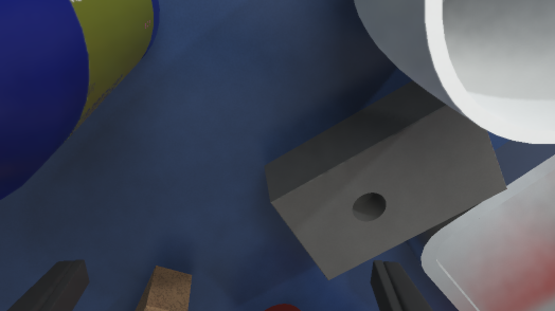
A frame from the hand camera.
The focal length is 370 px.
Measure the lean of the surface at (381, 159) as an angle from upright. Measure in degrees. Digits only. 90
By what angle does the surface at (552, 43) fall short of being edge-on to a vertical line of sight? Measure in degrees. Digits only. 4
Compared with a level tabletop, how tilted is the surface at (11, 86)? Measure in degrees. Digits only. 61
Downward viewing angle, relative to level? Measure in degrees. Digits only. 62
